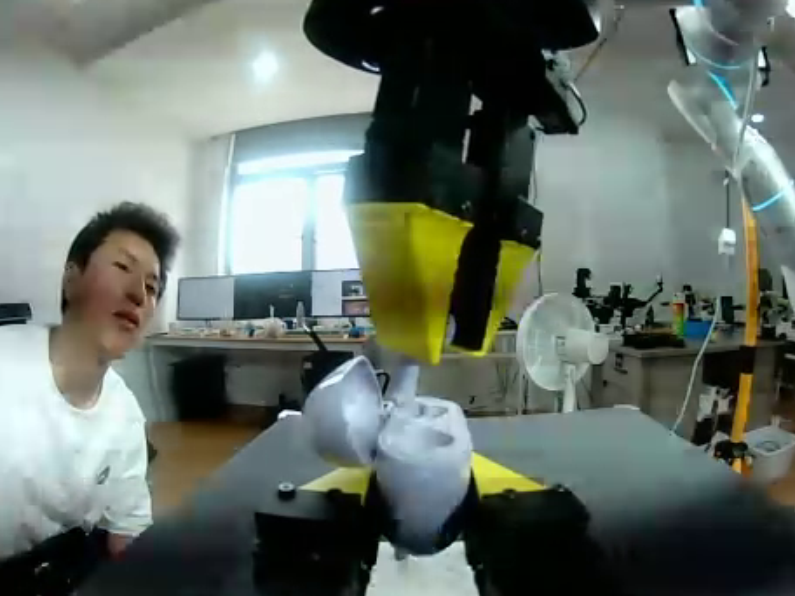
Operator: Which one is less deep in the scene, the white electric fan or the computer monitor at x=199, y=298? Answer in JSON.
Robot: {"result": "white electric fan"}
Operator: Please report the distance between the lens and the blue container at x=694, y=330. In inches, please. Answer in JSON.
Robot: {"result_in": 60.7}
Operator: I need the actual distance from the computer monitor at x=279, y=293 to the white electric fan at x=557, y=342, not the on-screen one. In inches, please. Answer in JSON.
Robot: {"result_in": 79.5}
